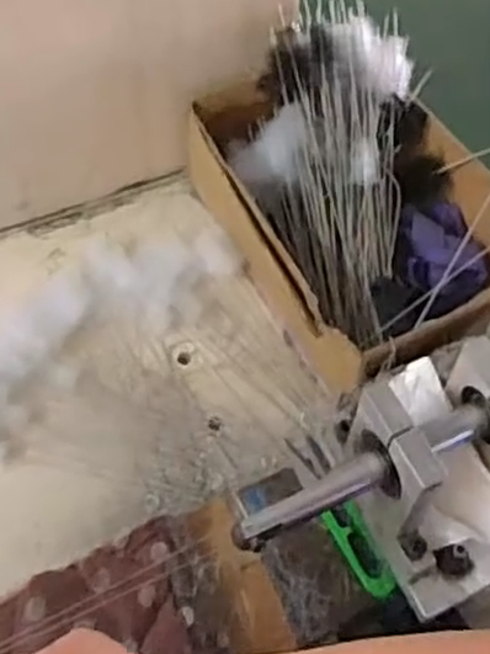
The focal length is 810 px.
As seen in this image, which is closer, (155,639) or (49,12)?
(155,639)

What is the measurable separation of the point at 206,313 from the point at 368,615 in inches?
10.66

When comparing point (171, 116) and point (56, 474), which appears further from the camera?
point (171, 116)

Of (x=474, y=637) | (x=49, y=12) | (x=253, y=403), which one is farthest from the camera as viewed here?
(x=253, y=403)

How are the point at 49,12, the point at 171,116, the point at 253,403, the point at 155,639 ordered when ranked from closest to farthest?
1. the point at 155,639
2. the point at 49,12
3. the point at 253,403
4. the point at 171,116

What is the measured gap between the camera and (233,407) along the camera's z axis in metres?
0.630

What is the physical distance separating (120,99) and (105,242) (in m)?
0.121

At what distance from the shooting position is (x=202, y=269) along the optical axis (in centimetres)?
68.4

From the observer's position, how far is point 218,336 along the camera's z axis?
0.665 m

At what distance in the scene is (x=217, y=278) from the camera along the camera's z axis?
68.5 centimetres

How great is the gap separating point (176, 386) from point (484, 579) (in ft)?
0.875

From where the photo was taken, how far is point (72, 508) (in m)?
0.589

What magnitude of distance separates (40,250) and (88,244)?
0.041 m

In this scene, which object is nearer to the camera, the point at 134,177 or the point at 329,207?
the point at 329,207

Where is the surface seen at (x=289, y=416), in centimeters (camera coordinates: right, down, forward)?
(3.4, 6.6, 62.2)

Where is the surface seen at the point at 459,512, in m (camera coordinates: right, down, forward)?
(0.131, 0.112, 0.504)

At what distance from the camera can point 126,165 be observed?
2.347 ft

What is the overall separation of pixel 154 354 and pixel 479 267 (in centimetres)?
27.2

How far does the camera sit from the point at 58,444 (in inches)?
23.97

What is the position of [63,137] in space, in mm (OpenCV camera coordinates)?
(-152, -160, 667)

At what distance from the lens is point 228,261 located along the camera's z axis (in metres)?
0.694

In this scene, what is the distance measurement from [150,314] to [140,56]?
0.688ft

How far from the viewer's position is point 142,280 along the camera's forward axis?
66.8cm
